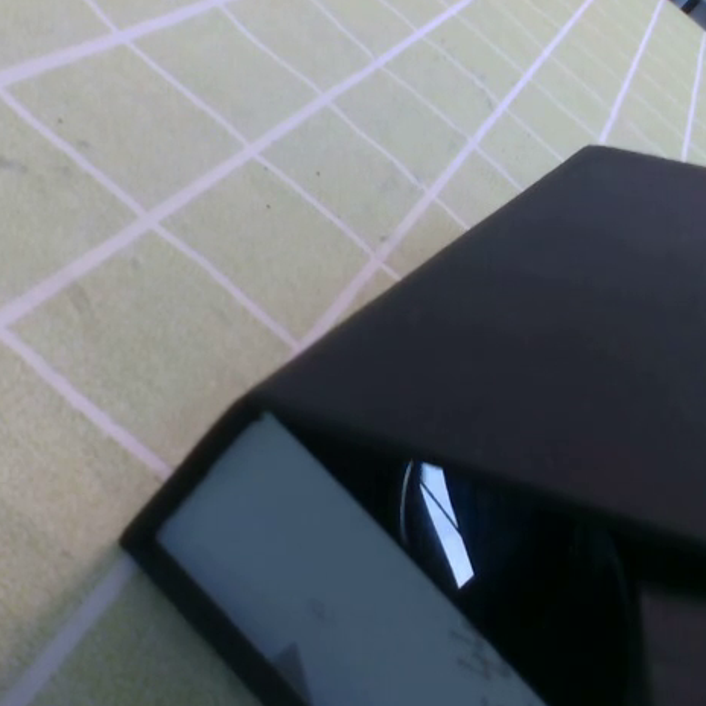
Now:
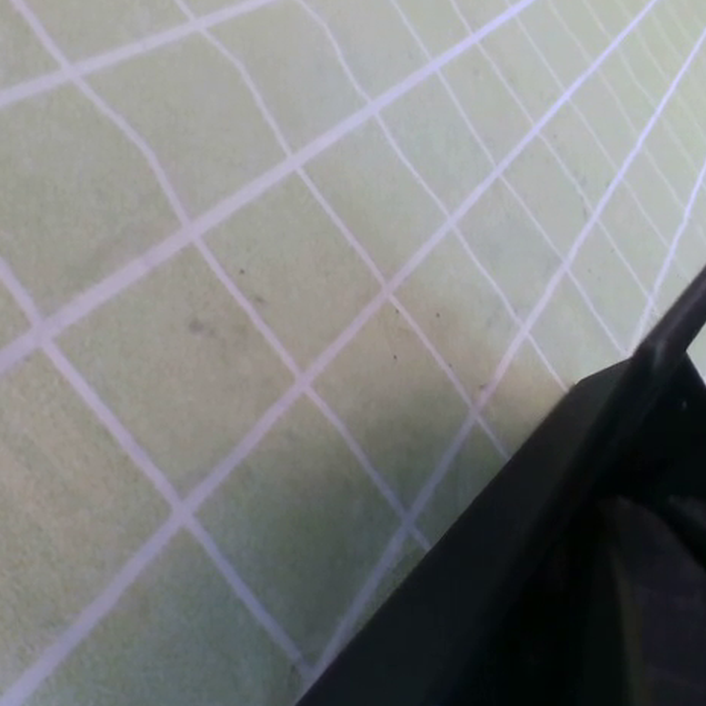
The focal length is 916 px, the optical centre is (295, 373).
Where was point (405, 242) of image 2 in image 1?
[269, 111]
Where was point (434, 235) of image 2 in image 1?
[305, 107]
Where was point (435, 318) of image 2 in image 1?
[316, 177]
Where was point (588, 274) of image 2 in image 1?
[502, 153]
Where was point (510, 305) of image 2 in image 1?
[409, 172]
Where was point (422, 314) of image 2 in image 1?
[298, 172]
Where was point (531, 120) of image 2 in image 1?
[412, 26]
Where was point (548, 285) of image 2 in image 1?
[454, 158]
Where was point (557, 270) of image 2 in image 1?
[463, 146]
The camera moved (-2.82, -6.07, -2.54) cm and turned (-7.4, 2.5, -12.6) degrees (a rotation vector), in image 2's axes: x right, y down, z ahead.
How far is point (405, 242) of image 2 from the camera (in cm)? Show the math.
In image 1: (269, 111)
Lens distortion: small
Without the rotation = (269, 111) rotated by (7.4, -2.5, 12.6) degrees = (301, -26)
Parallax in y = -26 − 242 = -268 px
Pixels from centre = -26 − 373 = -399 px
Depth = (focal length × move down − pixels from centre × move ahead) / parallax = (916 × (-6.07) − (-399) × (-2.54)) / (-268) = (-5560.12 − 1013.46) / (-268) = -6573.58 / (-268) = 24.5 cm
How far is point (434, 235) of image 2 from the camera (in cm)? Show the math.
In image 1: (305, 107)
Lens distortion: small
Without the rotation = (305, 107) rotated by (7.4, -2.5, 12.6) degrees = (339, -21)
Parallax in y = -21 − 235 = -256 px
Pixels from centre = -21 − 373 = -394 px
Depth = (focal length × move down − pixels from centre × move ahead) / parallax = (916 × (-6.07) − (-394) × (-2.54)) / (-256) = (-5560.12 − 1000.76) / (-256) = -6560.88 / (-256) = 25.6 cm
